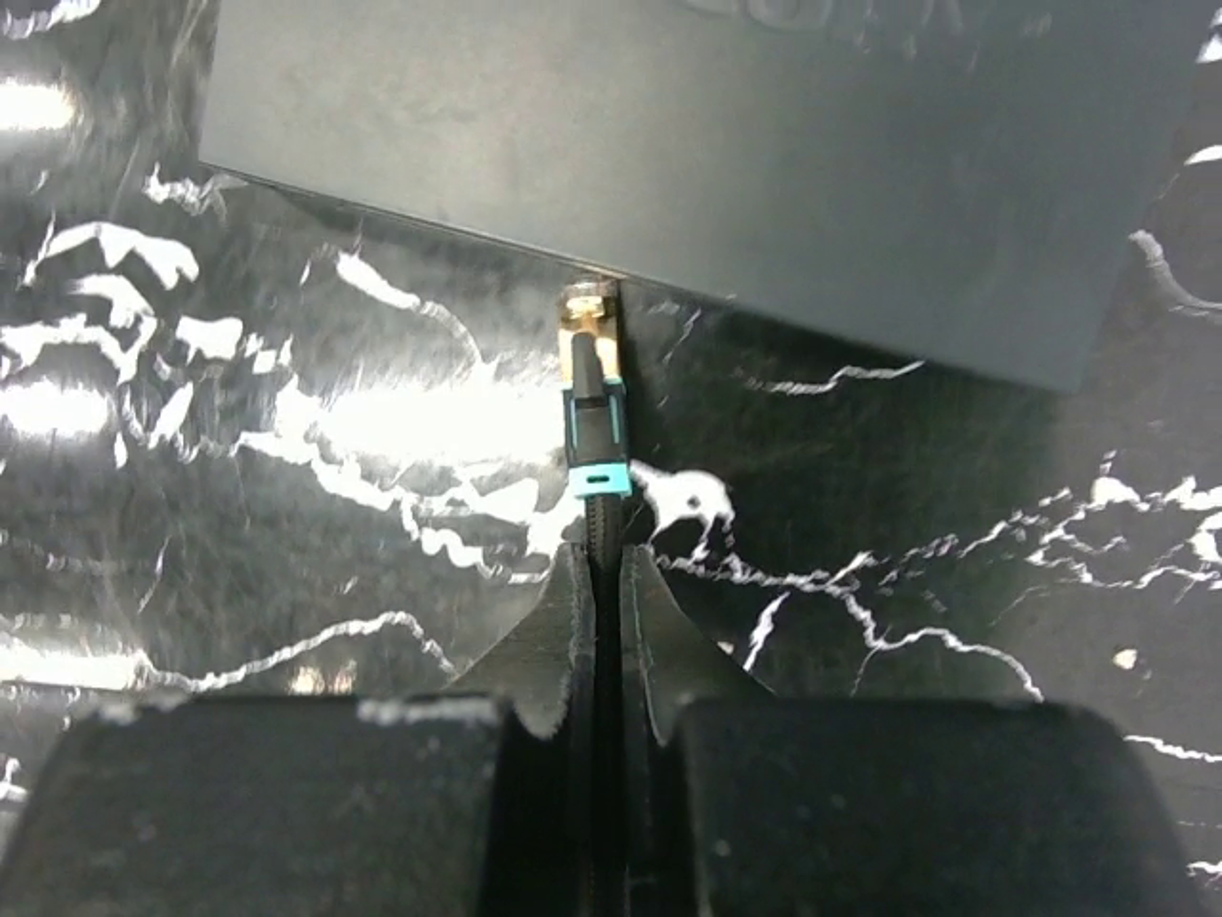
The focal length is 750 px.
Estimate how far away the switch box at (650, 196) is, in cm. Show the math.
Actual span ≈ 13.8 cm
Edge pixels: (327, 196), (1152, 196)
Span in the image = 1152 - 327 = 825 px
Depth = focal length * actual span / span in the image = 750 * 13.8 / 825 = 12.5 cm
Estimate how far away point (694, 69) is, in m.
0.122
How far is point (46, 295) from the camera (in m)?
0.164
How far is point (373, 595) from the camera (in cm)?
17.0
